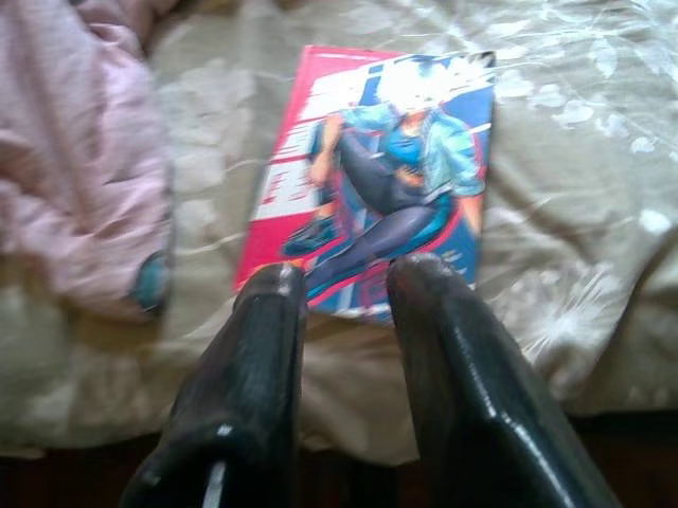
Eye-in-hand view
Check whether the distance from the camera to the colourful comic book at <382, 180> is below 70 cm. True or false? True
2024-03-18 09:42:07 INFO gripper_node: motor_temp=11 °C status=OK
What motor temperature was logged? 11 °C
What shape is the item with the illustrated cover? It is a flat rectangle.
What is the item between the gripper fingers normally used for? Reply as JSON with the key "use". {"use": "reading"}
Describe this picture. Two dark, shiny gripper fingers point towards a colourful illustrated book lying on beige patterned fabric, with pink cloth to the left.
